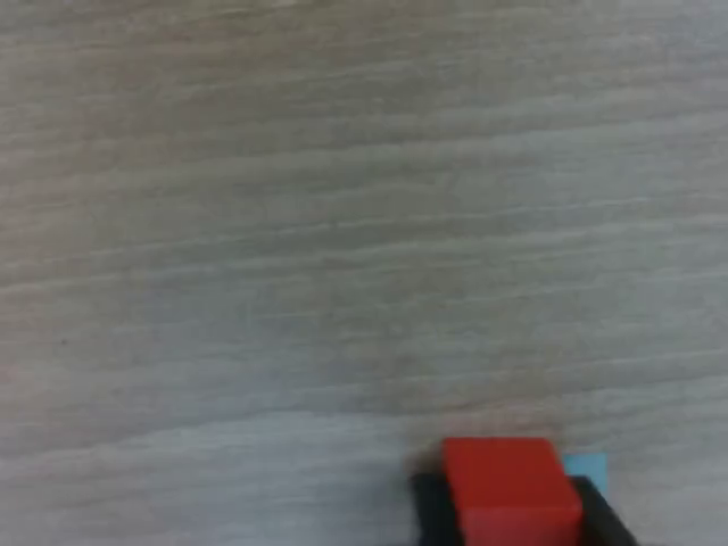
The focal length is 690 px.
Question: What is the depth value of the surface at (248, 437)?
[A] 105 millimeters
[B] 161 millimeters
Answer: B

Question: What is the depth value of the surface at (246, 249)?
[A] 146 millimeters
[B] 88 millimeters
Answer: A

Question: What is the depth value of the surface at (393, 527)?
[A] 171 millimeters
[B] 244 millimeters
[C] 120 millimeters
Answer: A

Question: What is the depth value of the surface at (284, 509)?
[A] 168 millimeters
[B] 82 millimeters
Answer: A

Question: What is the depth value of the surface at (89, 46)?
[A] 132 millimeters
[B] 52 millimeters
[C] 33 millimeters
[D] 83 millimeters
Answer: A

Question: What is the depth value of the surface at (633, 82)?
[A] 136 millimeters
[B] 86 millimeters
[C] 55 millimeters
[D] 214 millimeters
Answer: A

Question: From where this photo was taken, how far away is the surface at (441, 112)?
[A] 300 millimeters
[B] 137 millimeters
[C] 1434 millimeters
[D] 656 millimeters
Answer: B

